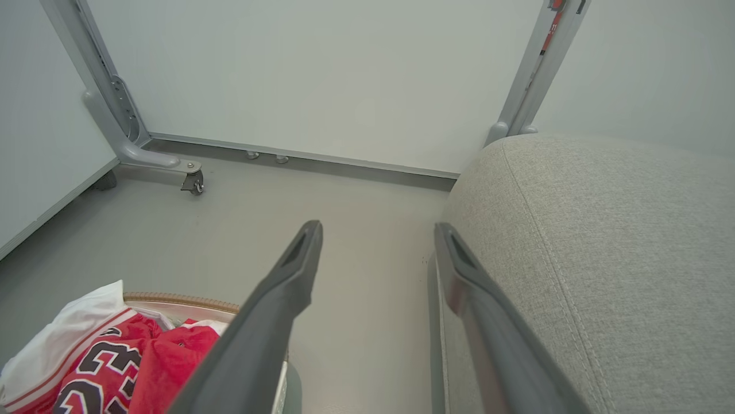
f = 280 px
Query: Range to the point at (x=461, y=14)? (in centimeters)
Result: 55.0
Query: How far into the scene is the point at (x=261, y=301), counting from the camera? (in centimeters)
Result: 7.5
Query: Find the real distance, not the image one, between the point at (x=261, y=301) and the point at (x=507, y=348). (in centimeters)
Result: 6.1
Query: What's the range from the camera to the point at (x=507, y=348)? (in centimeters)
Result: 6.2
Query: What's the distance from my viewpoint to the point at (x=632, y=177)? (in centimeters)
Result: 30.3
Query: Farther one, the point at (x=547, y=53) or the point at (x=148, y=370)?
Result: point at (x=547, y=53)
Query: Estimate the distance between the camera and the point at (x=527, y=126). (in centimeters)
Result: 67.6
